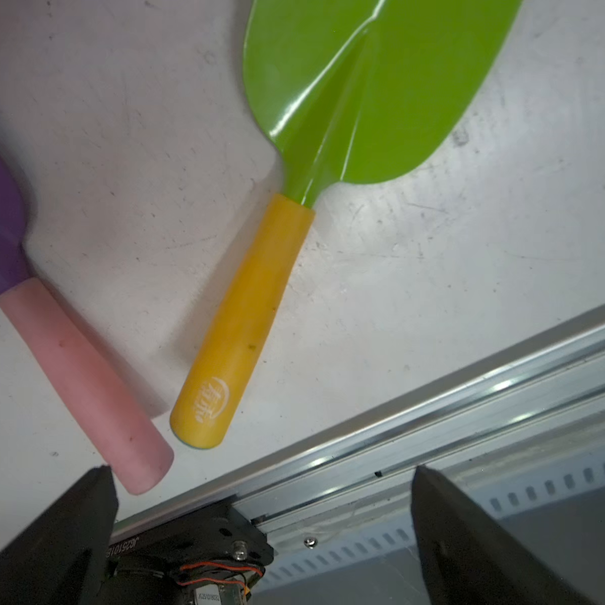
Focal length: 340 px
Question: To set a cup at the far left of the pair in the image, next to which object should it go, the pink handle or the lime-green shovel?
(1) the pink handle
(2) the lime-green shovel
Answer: 1

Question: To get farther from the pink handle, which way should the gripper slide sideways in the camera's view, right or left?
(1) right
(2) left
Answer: 1

